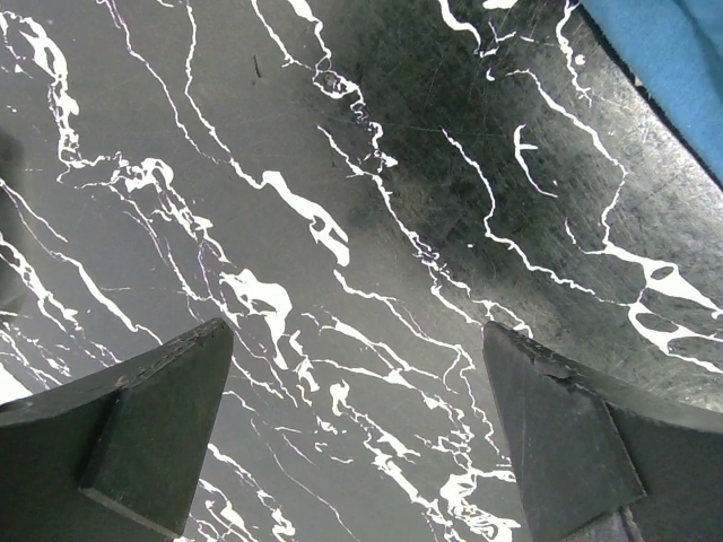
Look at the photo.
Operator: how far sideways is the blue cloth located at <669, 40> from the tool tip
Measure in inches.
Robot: Close to 3.4 inches to the right.
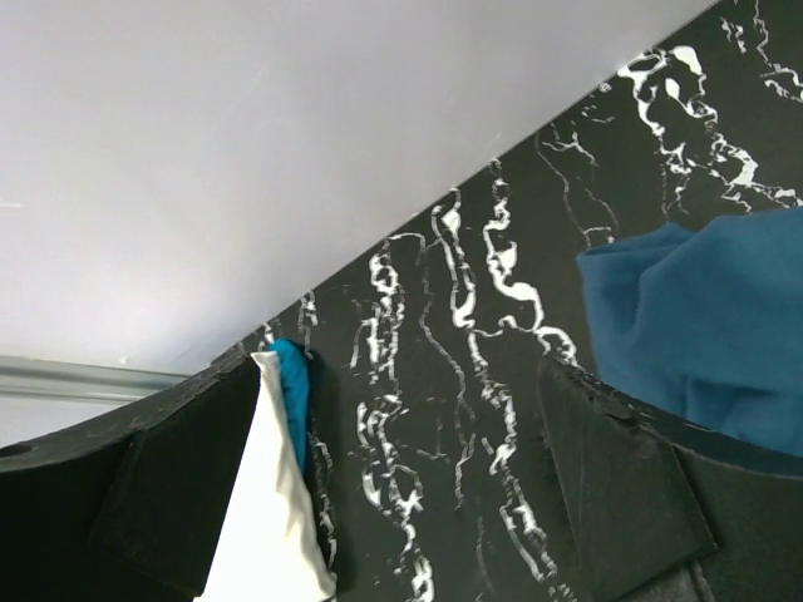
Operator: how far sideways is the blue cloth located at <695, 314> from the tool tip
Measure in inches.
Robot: Close to 4.4 inches to the right.
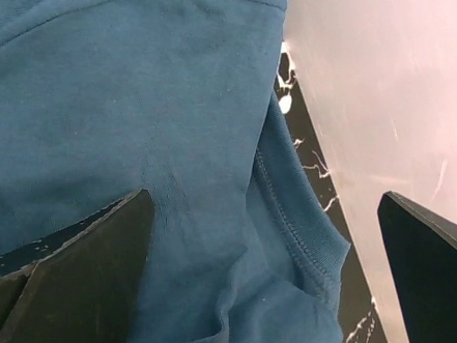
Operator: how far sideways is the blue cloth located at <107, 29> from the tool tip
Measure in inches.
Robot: Close to 1.9 inches to the left.
